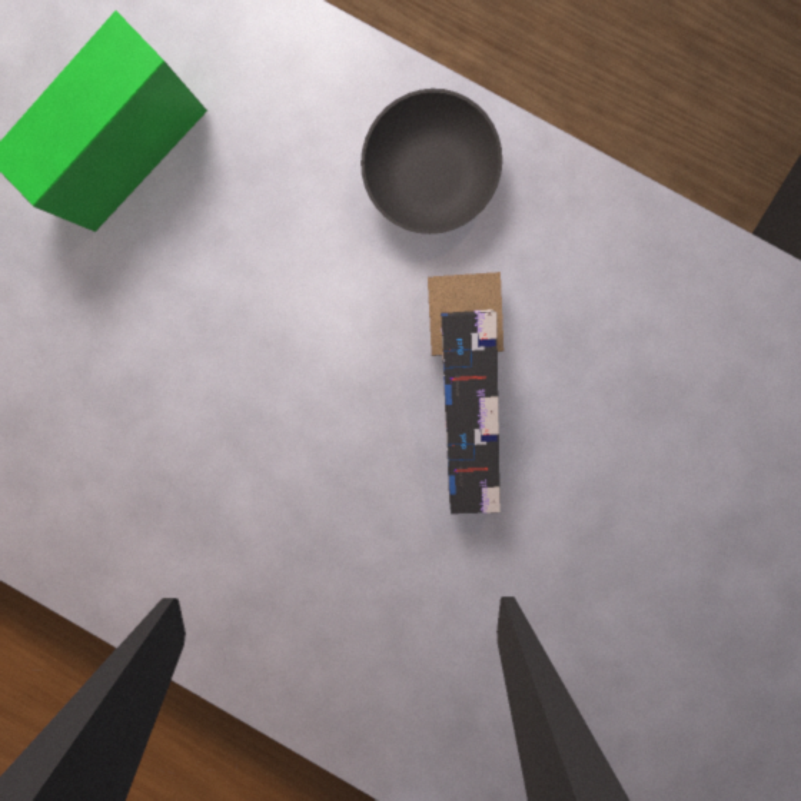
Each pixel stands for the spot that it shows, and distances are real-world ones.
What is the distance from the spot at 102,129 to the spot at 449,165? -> 26.6 centimeters.
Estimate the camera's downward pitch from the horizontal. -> 85°.
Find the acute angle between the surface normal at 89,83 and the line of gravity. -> 0°.
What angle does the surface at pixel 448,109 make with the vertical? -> 42°.
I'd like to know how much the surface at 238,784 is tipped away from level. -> 90°.
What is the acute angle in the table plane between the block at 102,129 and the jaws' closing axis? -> 44°.
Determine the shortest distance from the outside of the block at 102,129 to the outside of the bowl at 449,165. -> 14.5 centimeters.
